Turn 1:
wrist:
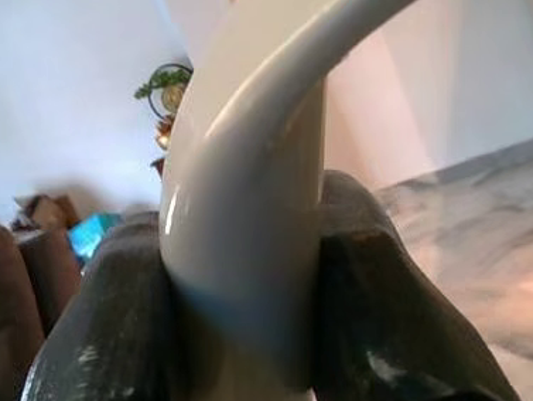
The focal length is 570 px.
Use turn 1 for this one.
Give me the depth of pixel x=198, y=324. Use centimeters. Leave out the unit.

7.4

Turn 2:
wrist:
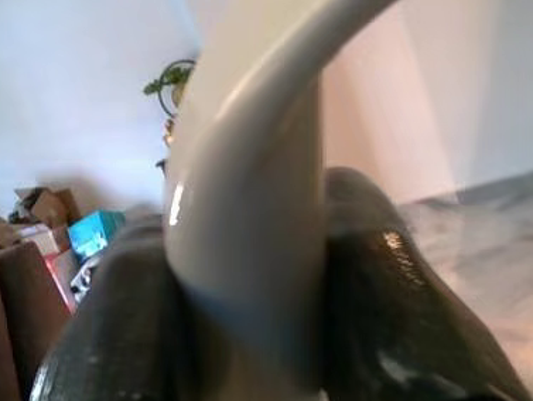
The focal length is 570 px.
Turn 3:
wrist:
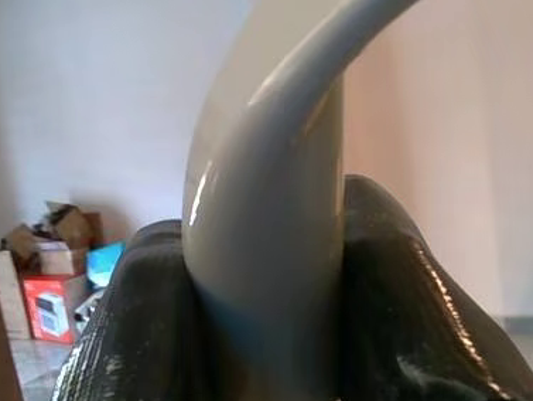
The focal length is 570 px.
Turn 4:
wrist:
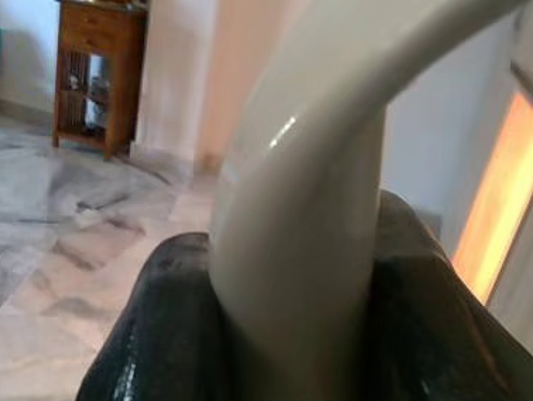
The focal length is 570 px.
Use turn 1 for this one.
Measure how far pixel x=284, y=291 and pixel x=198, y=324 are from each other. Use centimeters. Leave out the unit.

1.3

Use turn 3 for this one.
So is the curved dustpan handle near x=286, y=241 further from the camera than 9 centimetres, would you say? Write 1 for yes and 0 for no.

0

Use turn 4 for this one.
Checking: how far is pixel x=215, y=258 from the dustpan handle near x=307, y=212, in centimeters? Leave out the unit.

1.5

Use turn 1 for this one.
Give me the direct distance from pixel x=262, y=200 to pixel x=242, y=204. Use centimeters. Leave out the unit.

0.2

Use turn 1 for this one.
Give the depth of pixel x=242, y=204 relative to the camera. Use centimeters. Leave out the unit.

6.3

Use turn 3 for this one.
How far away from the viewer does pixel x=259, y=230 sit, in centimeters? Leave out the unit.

6.5

